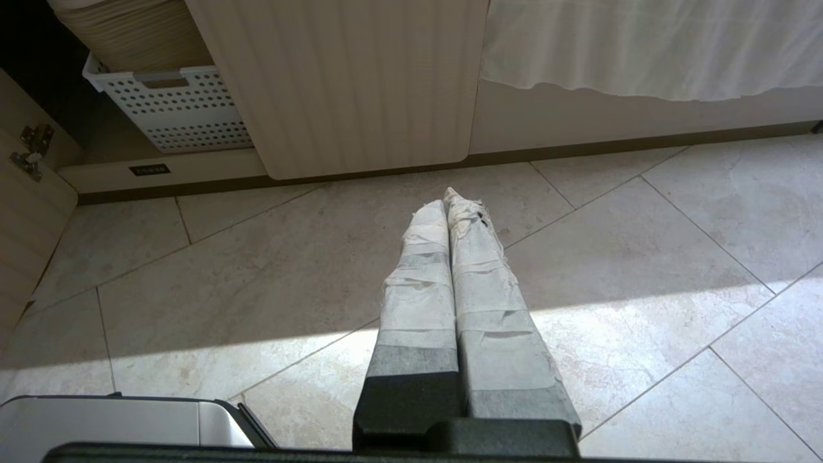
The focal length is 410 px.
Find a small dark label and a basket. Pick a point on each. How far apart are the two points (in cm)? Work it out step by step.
Small dark label: at (155, 169), depth ≈ 80.8 cm
Basket: at (184, 114), depth ≈ 77.1 cm
Gap in the image plane ≈ 12.4 cm
Depth gap = 80.8 - 77.1 = 3.7 cm
Distance = √(gap in the image plane² + depth gap²) = √(12.4² + 3.7²) = 12.9 cm
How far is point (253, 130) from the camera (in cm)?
72.8
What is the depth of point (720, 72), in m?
0.722
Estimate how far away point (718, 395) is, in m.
0.637
